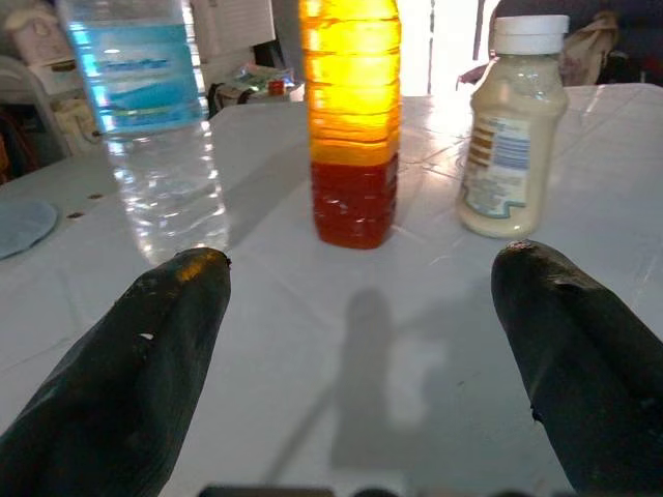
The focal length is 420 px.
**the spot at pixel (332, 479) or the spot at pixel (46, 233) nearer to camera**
The spot at pixel (332, 479) is closest.

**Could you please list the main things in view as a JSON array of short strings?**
["clear bottle with a blue label", "bottle with orange and red contents", "bottle of cream-coloured contents", "two dark gripper fingers", "table"]

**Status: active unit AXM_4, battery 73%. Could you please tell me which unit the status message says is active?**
AXM_4

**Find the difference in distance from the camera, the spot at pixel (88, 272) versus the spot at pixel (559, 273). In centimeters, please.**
20.8 centimeters farther.

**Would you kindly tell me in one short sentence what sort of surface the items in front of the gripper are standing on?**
They are standing on a white or pale grey tabletop with a slightly shiny surface.

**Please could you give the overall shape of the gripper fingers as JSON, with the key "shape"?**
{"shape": "long and tapered with rounded tips"}

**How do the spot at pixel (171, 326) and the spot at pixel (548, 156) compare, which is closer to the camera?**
I'd say the spot at pixel (171, 326).

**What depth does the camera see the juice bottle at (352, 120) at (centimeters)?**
Its depth is about 24.4 centimeters.

